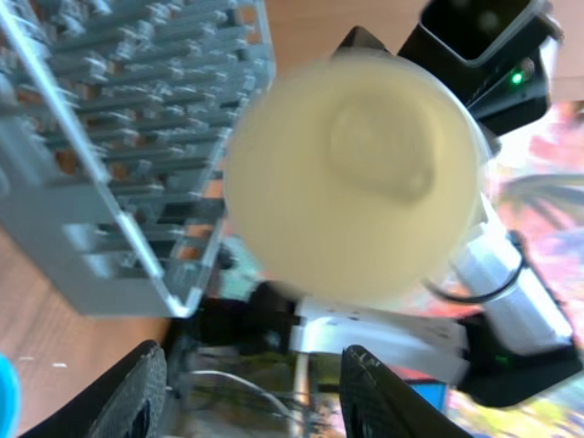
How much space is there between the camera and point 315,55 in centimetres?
82.5

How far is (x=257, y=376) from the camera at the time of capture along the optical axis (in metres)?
0.515

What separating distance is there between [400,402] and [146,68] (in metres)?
0.422

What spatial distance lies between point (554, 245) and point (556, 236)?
19 millimetres

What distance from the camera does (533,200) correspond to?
891 millimetres

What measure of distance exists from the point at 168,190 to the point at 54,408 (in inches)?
9.74

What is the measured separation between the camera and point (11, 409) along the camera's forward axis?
0.835 feet

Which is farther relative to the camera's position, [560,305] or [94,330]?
[560,305]

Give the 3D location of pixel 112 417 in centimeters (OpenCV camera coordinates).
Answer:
(-2.9, 3.2, 6.0)

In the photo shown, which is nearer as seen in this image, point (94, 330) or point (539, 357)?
point (94, 330)

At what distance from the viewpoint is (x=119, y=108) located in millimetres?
364

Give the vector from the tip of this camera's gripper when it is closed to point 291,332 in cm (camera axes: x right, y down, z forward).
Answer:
(0.9, 9.8, 36.4)

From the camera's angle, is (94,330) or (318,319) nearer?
(94,330)

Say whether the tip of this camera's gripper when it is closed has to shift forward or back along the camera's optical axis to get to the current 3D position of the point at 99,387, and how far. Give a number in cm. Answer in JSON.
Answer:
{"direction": "back", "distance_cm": 2.9}

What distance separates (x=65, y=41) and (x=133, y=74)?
7.2cm

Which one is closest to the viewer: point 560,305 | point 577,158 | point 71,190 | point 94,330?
point 71,190

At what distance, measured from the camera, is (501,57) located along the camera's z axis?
0.738 feet

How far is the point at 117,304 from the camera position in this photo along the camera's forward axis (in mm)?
326

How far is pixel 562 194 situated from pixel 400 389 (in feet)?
3.231

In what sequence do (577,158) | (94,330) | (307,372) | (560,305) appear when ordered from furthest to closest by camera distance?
(577,158)
(307,372)
(560,305)
(94,330)

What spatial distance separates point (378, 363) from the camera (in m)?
0.082

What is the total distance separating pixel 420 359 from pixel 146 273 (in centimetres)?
32.5

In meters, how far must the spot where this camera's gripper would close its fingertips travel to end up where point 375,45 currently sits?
0.181

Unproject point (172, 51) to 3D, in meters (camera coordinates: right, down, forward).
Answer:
(-0.122, -0.170, 0.390)

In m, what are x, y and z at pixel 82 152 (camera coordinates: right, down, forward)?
(-0.122, -0.039, 0.219)

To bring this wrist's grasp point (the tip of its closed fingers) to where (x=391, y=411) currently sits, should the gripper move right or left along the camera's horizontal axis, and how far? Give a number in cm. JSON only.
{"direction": "right", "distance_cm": 2.6}

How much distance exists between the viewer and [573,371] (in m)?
0.414
